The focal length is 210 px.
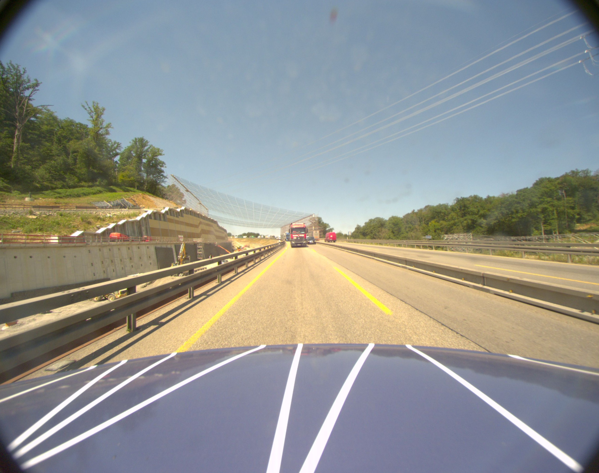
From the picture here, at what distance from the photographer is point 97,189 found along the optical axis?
70.3 metres

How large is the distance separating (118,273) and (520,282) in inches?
2136

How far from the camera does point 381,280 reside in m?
7.72

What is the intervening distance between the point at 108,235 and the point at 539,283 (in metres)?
61.3

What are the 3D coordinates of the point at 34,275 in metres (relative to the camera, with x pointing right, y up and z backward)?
(-33.40, -4.61, -26.38)

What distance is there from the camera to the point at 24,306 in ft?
80.9

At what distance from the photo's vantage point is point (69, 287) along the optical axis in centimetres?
2990

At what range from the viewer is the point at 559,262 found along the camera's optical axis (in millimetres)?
10995

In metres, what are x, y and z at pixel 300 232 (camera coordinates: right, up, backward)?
(-0.06, 1.04, -32.69)

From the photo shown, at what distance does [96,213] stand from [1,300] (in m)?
32.7

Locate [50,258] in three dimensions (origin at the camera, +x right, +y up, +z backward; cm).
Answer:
(-3401, -261, -2858)

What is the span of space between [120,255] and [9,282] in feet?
59.9

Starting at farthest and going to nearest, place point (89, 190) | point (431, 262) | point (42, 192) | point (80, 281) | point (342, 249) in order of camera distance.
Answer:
1. point (89, 190)
2. point (42, 192)
3. point (80, 281)
4. point (342, 249)
5. point (431, 262)

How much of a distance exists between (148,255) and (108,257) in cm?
1067

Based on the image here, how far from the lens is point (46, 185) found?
55.2 meters

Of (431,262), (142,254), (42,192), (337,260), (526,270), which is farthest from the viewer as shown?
(42,192)

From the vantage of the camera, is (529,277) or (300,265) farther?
(300,265)

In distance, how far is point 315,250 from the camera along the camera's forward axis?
999 inches

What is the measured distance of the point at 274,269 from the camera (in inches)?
447

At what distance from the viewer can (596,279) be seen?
22.8 feet

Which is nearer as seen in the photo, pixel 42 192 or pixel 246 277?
pixel 246 277

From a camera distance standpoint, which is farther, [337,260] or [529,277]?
[337,260]

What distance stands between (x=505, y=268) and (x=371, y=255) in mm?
6436
